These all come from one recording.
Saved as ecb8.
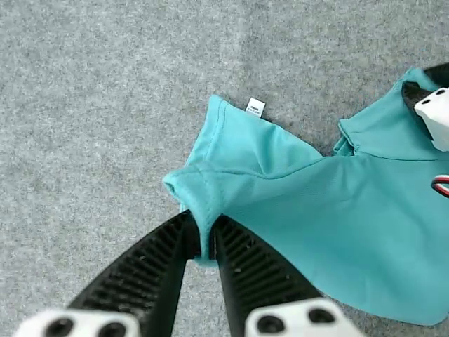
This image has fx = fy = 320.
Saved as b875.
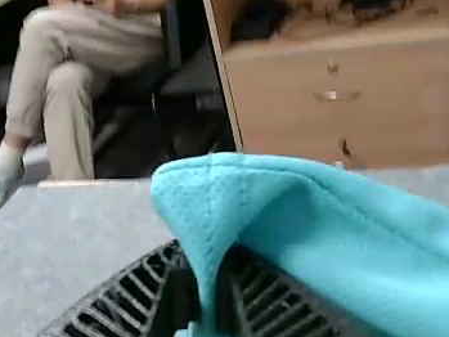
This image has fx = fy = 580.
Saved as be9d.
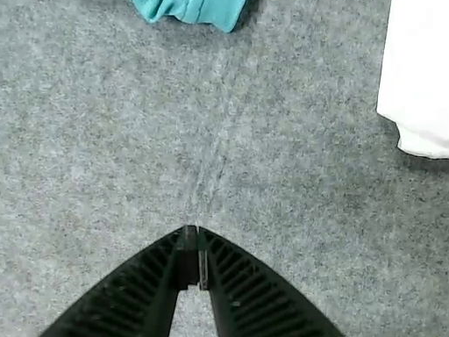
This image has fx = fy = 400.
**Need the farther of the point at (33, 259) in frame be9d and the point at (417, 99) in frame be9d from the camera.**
It's the point at (33, 259) in frame be9d.

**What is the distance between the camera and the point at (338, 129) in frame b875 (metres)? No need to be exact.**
I'd estimate 1.45m.

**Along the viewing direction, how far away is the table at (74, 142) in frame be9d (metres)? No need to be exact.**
Its depth is about 0.21m.

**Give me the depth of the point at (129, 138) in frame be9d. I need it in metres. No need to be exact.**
About 0.21m.

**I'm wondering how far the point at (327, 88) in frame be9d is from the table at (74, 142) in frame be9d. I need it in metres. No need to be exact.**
I'd say 0.13m.

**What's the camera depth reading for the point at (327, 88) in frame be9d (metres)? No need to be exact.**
Estimated at 0.20m.

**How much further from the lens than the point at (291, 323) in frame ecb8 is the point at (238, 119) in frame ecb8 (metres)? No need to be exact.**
0.21m.

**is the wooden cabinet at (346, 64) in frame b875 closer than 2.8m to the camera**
yes

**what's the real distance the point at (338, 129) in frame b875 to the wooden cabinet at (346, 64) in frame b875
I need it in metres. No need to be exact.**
About 0.18m apart.

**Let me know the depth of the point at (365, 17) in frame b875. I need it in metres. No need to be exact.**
Roughly 1.43m from the viewpoint.

